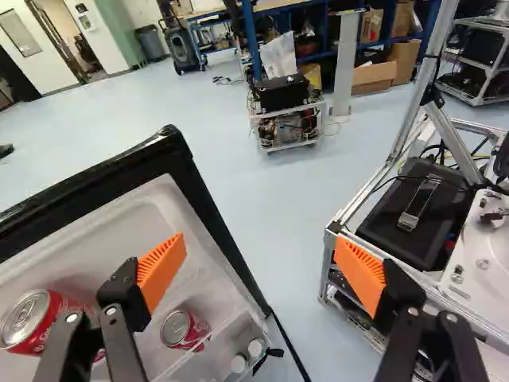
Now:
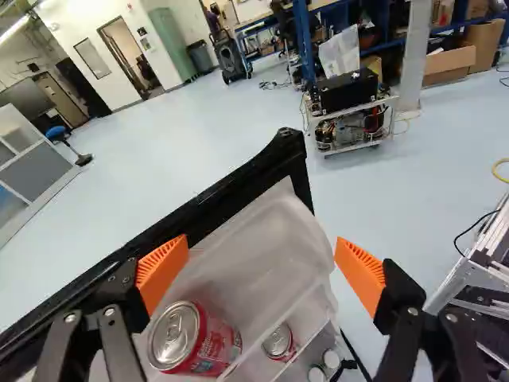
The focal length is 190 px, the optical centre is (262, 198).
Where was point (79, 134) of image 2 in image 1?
[2, 121]
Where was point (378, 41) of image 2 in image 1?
[318, 50]
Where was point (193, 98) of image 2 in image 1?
[140, 86]
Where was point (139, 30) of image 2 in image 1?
[78, 6]
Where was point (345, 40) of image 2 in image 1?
[282, 46]
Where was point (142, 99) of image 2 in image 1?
[80, 83]
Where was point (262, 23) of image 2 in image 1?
[217, 16]
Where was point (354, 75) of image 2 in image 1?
[289, 78]
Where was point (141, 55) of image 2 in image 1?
[79, 34]
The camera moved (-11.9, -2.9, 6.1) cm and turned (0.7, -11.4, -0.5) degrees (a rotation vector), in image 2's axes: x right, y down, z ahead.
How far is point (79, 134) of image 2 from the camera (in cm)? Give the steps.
Match in image 1: (2, 121)
Lens distortion: too large to triangulate
Depth: about 592.4 cm
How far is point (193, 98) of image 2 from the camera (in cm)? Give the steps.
Match in image 1: (140, 86)
Lens distortion: small
With the camera's turn undone = (140, 86) rotated by (-0.7, 11.4, 0.5) degrees = (189, 99)
Parallax in x = 189 - 193 = -4 px, too small to triangulate
Depth: about 452.6 cm
